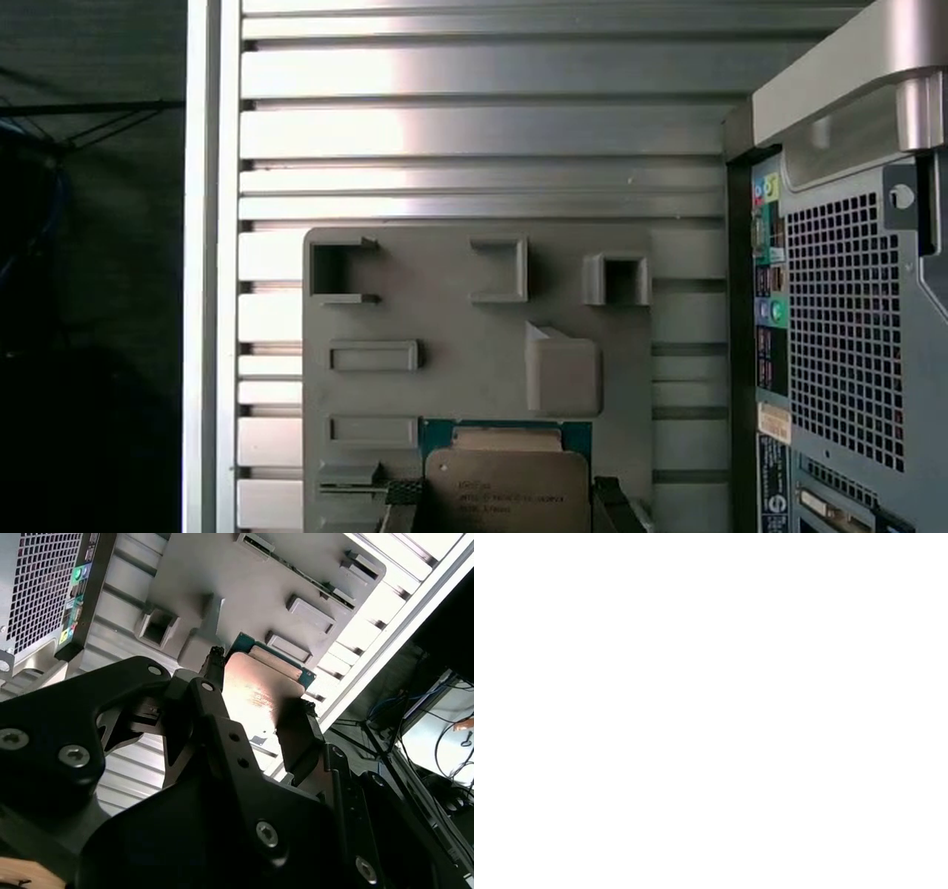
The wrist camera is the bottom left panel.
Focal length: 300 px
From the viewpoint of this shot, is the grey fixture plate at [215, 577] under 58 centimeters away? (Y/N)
Y
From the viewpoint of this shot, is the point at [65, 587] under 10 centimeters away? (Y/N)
N
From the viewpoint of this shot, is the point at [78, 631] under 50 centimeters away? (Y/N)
Y
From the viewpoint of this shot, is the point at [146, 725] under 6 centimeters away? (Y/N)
N
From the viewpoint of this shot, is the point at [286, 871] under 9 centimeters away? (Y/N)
Y
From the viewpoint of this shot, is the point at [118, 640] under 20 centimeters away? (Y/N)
N
